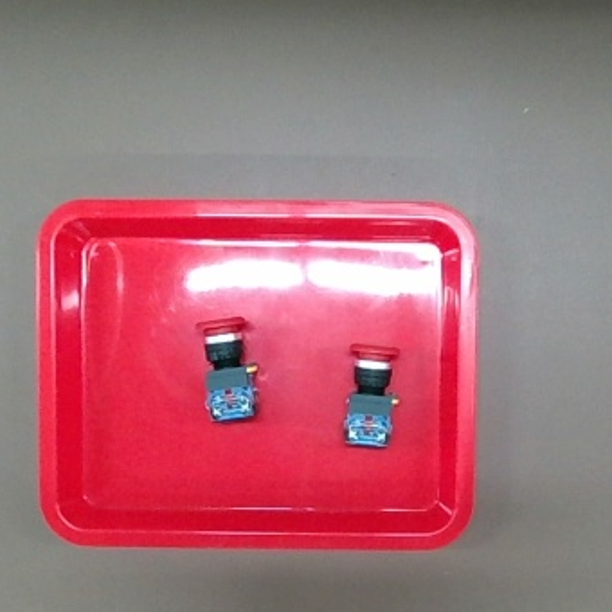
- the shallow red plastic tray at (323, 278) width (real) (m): 0.33
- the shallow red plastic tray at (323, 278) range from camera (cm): 55
